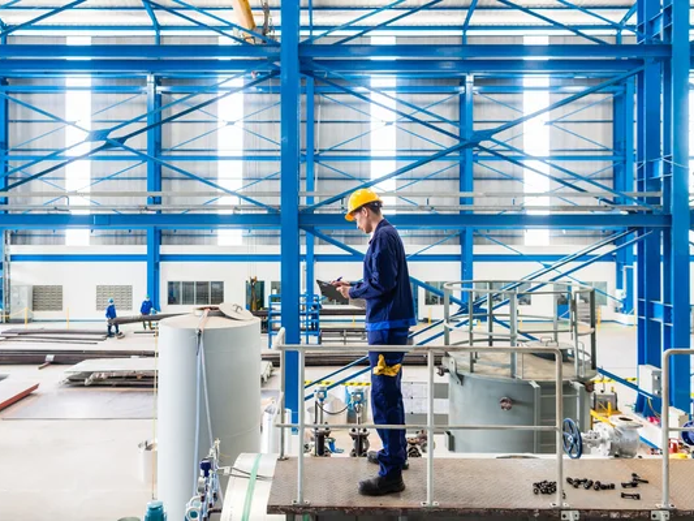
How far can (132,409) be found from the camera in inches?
411

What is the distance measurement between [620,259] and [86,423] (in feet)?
66.6

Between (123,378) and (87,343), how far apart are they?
5.18 metres

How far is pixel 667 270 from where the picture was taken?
30.4 ft

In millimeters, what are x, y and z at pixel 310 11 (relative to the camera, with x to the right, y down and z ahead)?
(-1298, -8852, 18077)

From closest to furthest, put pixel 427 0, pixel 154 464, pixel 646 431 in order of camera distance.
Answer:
pixel 154 464 < pixel 646 431 < pixel 427 0

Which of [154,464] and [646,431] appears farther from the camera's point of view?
[646,431]

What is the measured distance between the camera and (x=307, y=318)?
14205 millimetres

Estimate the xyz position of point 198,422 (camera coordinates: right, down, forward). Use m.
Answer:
(-1.41, 1.54, 4.83)

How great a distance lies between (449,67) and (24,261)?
19.8 metres

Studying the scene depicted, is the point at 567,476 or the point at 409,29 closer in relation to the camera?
the point at 567,476

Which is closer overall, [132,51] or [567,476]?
[567,476]

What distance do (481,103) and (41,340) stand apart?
18.6 m

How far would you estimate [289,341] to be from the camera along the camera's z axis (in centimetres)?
924

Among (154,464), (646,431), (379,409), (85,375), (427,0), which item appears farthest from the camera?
(427,0)

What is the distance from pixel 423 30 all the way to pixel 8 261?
19.6 meters

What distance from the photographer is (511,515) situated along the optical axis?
3191mm

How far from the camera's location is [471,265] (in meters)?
20.1

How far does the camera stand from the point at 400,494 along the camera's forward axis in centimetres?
341

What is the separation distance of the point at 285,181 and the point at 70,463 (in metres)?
5.52

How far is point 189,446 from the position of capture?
487 cm

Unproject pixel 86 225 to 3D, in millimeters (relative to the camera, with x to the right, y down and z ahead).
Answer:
(-4823, -639, 9369)

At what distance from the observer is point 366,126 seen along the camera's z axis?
2075 centimetres
